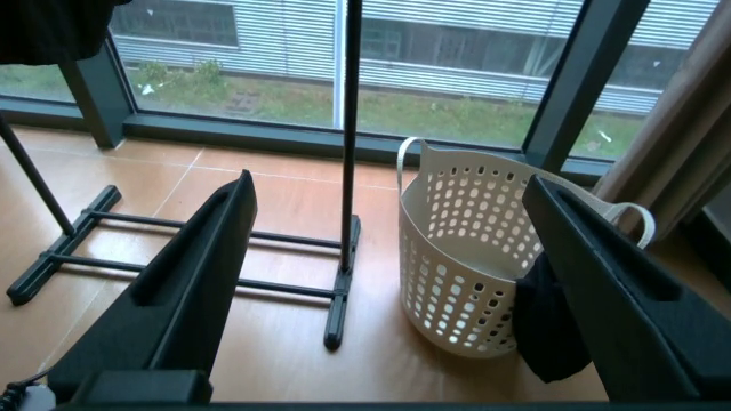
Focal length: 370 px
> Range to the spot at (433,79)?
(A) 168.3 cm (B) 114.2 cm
B
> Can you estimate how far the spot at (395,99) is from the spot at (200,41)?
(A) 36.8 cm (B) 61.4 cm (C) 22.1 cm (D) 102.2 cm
B
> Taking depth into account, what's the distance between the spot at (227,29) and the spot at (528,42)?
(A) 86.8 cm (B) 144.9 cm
A
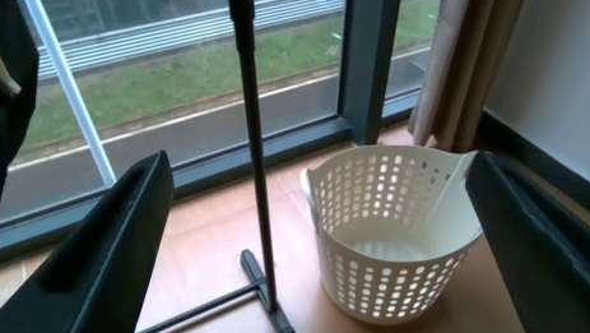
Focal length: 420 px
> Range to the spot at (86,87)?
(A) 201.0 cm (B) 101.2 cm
B
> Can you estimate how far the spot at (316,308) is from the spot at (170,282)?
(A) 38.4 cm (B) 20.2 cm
A
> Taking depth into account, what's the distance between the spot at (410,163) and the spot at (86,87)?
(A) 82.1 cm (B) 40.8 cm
A
